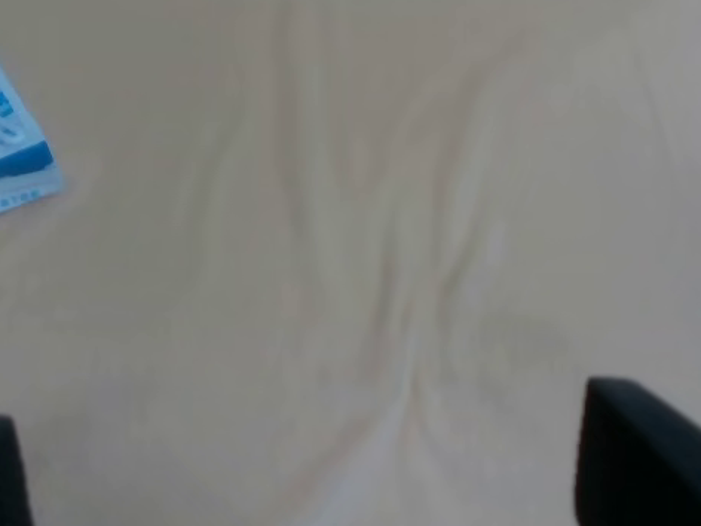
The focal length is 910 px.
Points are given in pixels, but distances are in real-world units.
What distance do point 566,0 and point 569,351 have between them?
0.257 meters

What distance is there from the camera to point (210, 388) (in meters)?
0.421

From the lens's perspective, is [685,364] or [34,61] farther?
[34,61]

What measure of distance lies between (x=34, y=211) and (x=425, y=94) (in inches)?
8.91

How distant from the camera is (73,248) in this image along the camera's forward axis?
0.469 meters

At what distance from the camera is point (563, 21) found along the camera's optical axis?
566 mm

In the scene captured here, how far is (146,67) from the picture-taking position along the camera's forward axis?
21.58 inches

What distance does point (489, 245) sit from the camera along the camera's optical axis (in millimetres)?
466

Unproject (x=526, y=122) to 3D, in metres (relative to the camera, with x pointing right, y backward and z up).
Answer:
(0.100, -0.516, 0.080)

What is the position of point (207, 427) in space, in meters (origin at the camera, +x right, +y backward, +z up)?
(-0.064, -0.410, -0.073)

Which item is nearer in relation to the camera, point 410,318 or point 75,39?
point 410,318

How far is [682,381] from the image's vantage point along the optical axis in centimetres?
41.9

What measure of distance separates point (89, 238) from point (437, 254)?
0.587 feet

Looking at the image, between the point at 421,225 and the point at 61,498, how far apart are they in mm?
215

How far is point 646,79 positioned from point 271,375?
0.286 m

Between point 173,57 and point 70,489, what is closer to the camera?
point 70,489

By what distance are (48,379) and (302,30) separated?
26.6cm

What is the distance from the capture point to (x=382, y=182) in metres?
0.491

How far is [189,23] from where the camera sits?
22.49 inches

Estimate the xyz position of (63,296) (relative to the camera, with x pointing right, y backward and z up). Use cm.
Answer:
(-14.1, -45.2, -1.6)

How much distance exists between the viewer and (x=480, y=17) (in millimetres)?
569
